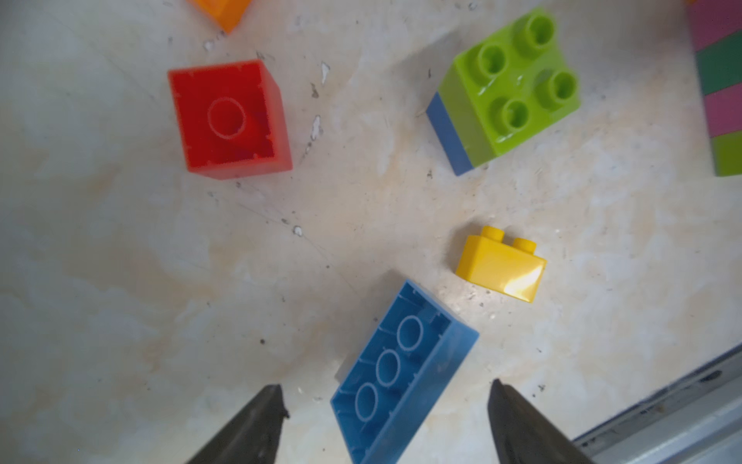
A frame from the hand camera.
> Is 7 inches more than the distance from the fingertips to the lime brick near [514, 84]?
Yep.
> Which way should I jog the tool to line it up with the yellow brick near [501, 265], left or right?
Right.
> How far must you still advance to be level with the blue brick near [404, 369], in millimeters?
~6 millimeters.
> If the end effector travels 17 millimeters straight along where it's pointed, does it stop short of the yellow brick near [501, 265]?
Yep.
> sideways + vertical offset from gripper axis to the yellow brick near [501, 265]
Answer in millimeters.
50 millimeters to the right, then 33 millimeters up.
